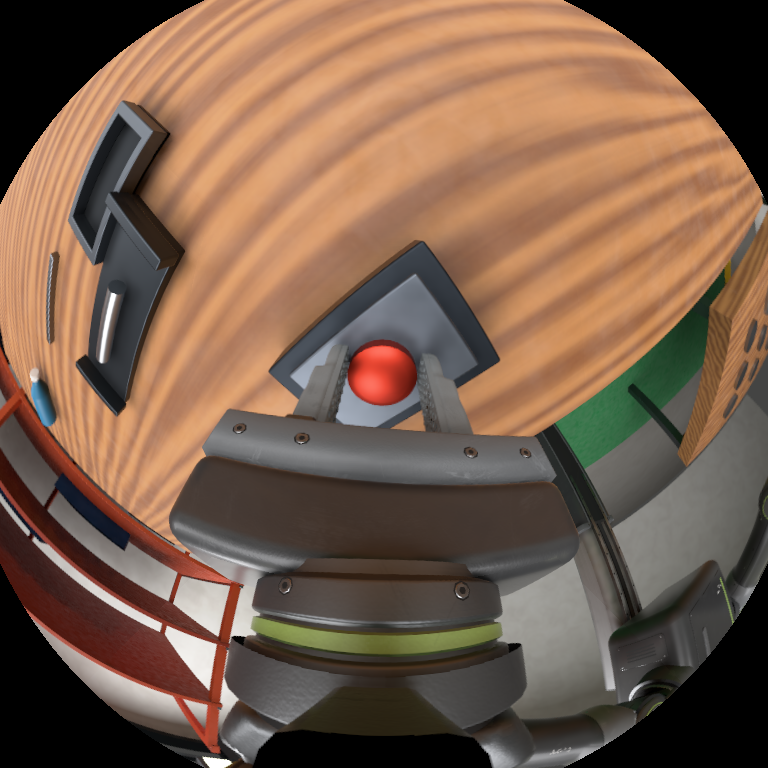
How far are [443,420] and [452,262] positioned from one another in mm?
122

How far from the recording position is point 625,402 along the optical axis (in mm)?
1371

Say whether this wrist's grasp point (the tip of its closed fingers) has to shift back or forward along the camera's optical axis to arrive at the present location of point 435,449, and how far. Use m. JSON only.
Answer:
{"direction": "back", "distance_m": 0.091}

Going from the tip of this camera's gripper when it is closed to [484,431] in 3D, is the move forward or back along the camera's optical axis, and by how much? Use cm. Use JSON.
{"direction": "forward", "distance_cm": 9.3}

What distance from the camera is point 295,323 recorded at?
19.3cm

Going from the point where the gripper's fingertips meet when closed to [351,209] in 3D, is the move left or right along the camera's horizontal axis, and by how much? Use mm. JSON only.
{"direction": "left", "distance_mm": 22}

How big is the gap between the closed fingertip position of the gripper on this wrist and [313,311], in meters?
0.073

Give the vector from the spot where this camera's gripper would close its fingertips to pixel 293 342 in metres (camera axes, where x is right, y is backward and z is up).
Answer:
(-0.069, -0.021, 0.018)

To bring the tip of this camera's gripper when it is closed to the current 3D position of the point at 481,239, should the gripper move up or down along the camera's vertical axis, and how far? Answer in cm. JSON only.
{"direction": "up", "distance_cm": 9.1}

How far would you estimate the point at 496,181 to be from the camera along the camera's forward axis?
0.129 m

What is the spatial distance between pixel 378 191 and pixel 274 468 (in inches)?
6.82

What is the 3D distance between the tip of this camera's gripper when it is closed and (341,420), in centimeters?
6.0

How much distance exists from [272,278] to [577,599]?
662.4 centimetres

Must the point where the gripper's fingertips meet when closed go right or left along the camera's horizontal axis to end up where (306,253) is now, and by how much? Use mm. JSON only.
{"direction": "left", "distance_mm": 56}

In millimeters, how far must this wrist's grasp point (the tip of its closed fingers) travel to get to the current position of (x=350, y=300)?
45

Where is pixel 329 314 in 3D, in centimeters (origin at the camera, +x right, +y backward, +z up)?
(-3.4, -15.3, 4.3)

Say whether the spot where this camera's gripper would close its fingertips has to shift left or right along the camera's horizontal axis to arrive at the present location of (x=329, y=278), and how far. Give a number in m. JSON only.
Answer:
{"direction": "left", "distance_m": 0.040}

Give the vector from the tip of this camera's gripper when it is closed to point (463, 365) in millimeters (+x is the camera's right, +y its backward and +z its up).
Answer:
(53, -2, -1)

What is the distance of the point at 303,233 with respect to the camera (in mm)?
154

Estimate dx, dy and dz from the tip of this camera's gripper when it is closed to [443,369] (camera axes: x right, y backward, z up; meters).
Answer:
(0.040, -0.004, -0.004)
